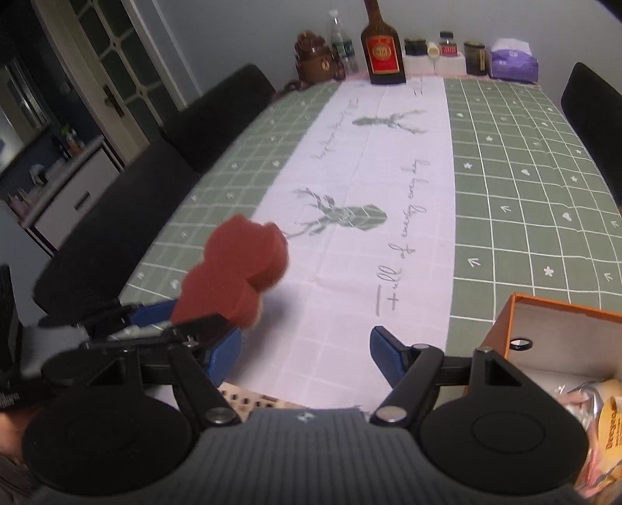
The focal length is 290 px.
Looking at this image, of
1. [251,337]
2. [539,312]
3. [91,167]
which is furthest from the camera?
[91,167]

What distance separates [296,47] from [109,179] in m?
1.517

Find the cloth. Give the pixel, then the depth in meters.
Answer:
[525,187], 0.327 meters

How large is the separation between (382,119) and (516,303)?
50.0 cm

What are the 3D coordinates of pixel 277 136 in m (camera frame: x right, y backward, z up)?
(-0.063, -0.600, 0.276)

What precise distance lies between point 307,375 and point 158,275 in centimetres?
30.3

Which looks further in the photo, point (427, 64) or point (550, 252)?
point (427, 64)

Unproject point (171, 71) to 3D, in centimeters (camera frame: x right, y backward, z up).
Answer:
(-57.9, -95.9, 82.1)

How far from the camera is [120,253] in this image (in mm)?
461

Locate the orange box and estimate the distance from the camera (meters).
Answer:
(552, 307), 0.131 meters

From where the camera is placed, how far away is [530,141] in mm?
380

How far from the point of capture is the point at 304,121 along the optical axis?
0.615 meters

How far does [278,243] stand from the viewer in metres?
0.237

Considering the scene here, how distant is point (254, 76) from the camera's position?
74.3 centimetres

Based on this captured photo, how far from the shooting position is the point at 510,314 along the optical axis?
0.449 ft

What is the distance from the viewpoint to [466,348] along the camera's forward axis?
239mm

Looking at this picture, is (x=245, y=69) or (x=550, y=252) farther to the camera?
(x=245, y=69)

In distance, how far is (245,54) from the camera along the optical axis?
0.838m

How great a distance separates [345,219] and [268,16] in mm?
821
